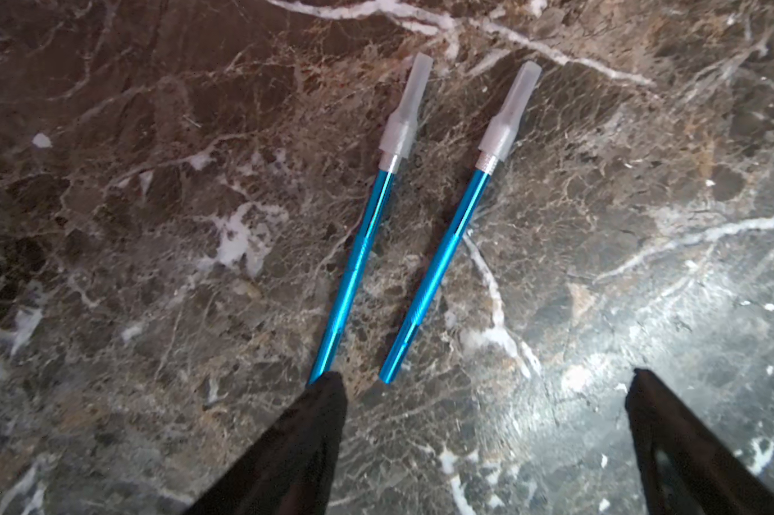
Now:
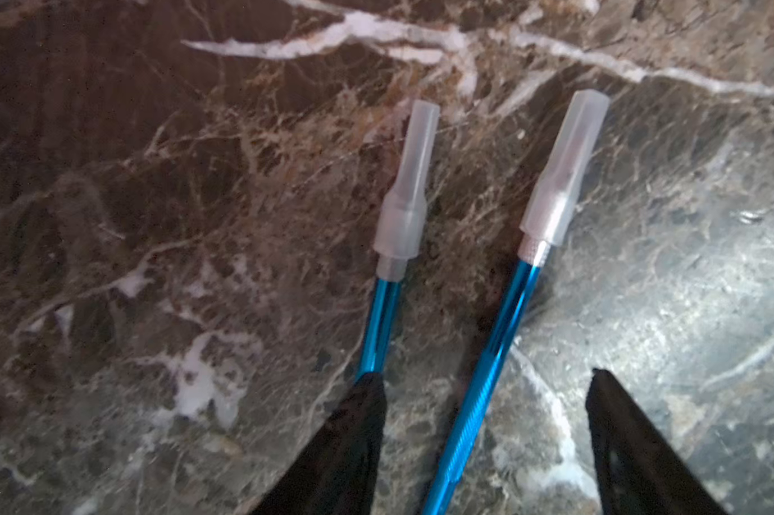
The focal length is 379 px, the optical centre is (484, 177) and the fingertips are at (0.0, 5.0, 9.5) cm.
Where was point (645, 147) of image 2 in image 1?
[565, 108]
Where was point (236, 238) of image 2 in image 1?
[281, 136]
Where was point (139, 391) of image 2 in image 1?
[191, 241]
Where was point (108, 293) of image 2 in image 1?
[181, 165]
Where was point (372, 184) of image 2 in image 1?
[380, 110]
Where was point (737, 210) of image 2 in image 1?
[623, 158]
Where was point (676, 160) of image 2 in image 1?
[585, 119]
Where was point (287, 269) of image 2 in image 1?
[314, 163]
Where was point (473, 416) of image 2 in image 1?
[433, 282]
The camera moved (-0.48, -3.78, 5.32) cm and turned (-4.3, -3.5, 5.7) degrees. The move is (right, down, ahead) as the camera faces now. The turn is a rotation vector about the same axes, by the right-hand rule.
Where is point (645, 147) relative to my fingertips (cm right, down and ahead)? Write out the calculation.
Match in image 1: (565, 108)
Lens distortion: small
Without the rotation = (565, 108) rotated by (4.3, 3.5, -5.7) degrees = (582, 68)
Parallax in y = 68 - 147 = -79 px
Pixels from centre = 68 - 177 = -109 px
Depth = (focal length * move down - pixels from centre * move ahead) / parallax = (379 * (-3.78) - (-109) * 5.32) / (-79) = (-1432.62 - (-579.88)) / (-79) = -852.74 / (-79) = 10.8 cm
Right of the camera = (x - centre x) * depth / focal length = (645 - 484) * 10.8 / 379 = 4.6 cm
Down from the camera = (y - centre y) * depth / focal length = (147 - 177) * 10.8 / 379 = -0.9 cm
From the fingertips = (right, down, depth) - fingertips = (4.6, -0.9, 10.8) - (0.0, 5.0, 9.5) = (4.6, -5.9, 1.3) cm
If I closed now, would that point be between the fingertips? no
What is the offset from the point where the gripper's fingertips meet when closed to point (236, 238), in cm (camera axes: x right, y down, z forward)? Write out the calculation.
Match in image 1: (281, 136)
Lens distortion: small
Without the rotation = (281, 136) rotated by (4.3, 3.5, -5.7) degrees = (304, 128)
Parallax in y = 128 - 238 = -110 px
Pixels from centre = 128 - 177 = -49 px
Depth = (focal length * move down - pixels from centre * move ahead) / parallax = (379 * (-3.78) - (-49) * 5.32) / (-110) = (-1432.62 - (-260.68)) / (-110) = -1171.94 / (-110) = 10.7 cm
Right of the camera = (x - centre x) * depth / focal length = (236 - 484) * 10.7 / 379 = -7.0 cm
Down from the camera = (y - centre y) * depth / focal length = (238 - 177) * 10.7 / 379 = 1.7 cm
From the fingertips = (right, down, depth) - fingertips = (-7.0, 1.7, 10.7) - (0.0, 5.0, 9.5) = (-7.0, -3.3, 1.2) cm
If I closed now, would that point be between the fingertips? no
